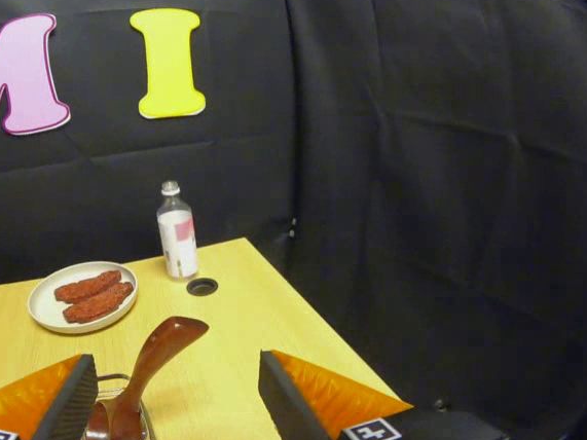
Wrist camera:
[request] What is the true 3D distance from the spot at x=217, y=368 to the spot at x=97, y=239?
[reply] Best guess: 48.7 centimeters.
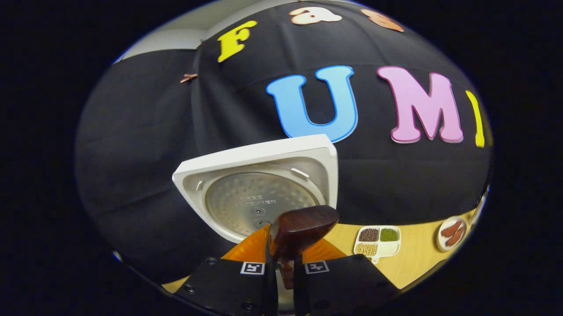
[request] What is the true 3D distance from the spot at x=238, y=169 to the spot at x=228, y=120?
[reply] Best guess: 44.5 centimeters.
